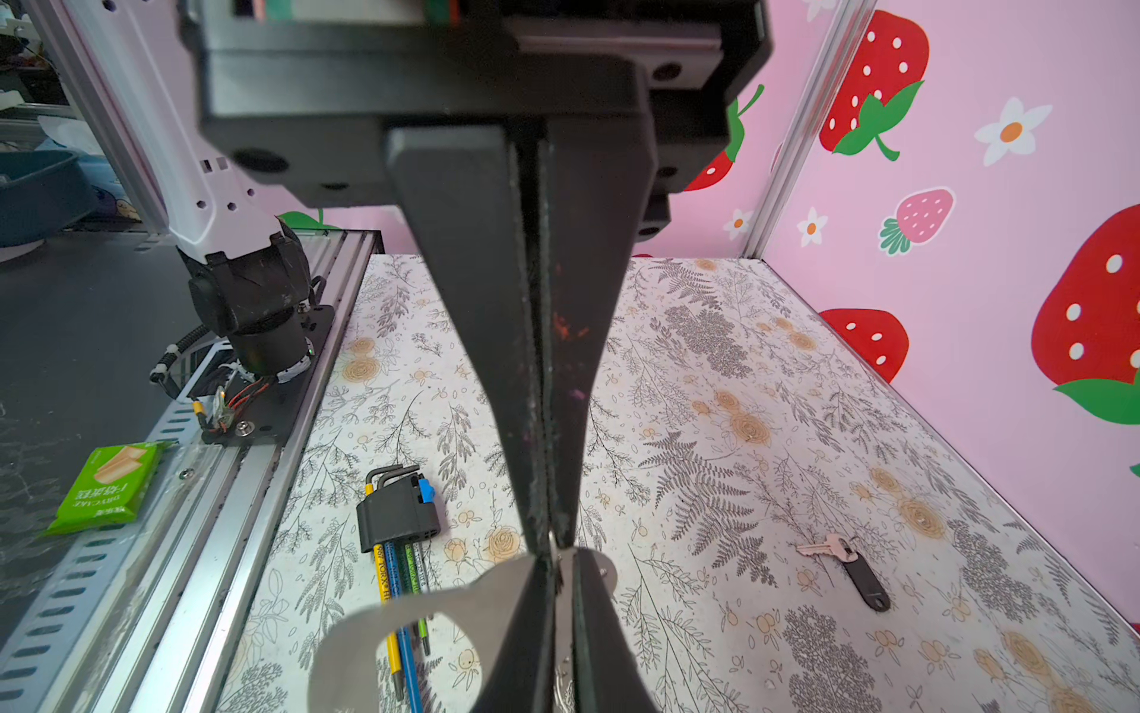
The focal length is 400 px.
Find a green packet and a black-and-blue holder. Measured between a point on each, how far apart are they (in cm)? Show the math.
Green packet: pixel (101, 488), depth ≈ 31.6 cm
Black-and-blue holder: pixel (398, 519), depth ≈ 31.9 cm
Gap across the image ≈ 23.6 cm
Depth gap = 31.9 − 31.6 = 0.3 cm
Total distance = √(gap across the image² + depth gap²) = √(23.6² + 0.3²) = 23.6 cm
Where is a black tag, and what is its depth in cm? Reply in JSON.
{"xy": [864, 580], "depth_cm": 34.5}
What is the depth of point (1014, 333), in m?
0.443
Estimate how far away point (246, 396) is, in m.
0.400
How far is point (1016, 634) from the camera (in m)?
0.330
